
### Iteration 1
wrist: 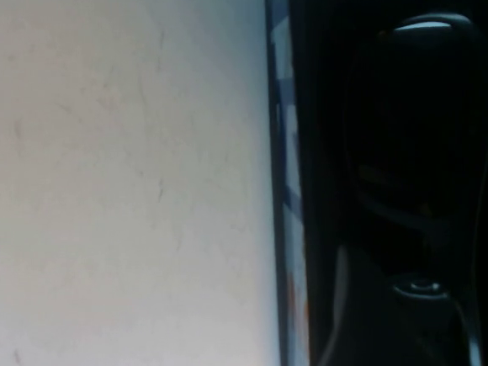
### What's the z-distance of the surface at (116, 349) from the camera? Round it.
roughly 0.18 m

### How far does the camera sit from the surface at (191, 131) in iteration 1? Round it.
roughly 0.17 m


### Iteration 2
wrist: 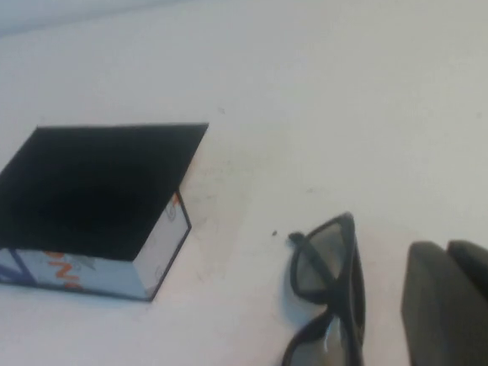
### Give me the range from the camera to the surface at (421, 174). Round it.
roughly 0.36 m

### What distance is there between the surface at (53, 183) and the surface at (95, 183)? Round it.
roughly 0.04 m

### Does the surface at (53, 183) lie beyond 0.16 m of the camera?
yes

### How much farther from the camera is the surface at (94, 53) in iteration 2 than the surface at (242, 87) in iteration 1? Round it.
0.49 m

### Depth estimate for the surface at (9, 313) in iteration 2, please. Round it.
roughly 0.35 m

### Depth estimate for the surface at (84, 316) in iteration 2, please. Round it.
roughly 0.33 m

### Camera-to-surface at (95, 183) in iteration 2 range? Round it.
roughly 0.37 m

